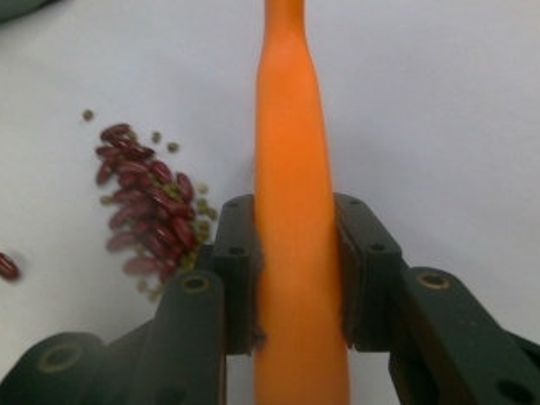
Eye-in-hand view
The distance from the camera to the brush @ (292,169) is 8.1 cm.
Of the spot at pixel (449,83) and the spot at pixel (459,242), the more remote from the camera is the spot at pixel (449,83).
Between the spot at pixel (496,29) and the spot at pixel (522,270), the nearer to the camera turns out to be the spot at pixel (522,270).
